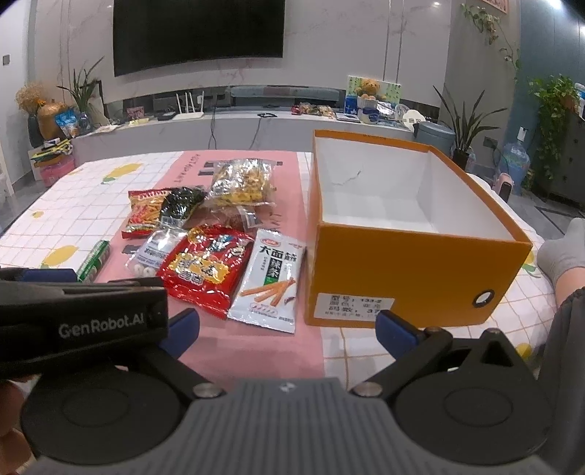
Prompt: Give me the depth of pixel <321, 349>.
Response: roughly 9.2 inches

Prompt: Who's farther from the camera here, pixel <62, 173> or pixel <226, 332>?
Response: pixel <62, 173>

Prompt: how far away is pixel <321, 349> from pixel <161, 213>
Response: roughly 11.1 inches

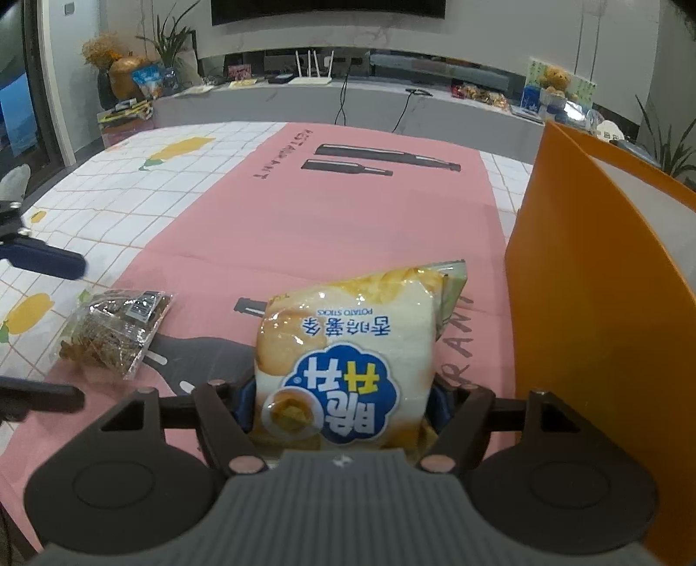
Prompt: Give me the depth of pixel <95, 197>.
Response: roughly 12.4 inches

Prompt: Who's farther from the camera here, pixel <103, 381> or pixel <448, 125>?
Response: pixel <448, 125>

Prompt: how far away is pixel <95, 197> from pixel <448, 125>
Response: roughly 52.3 inches

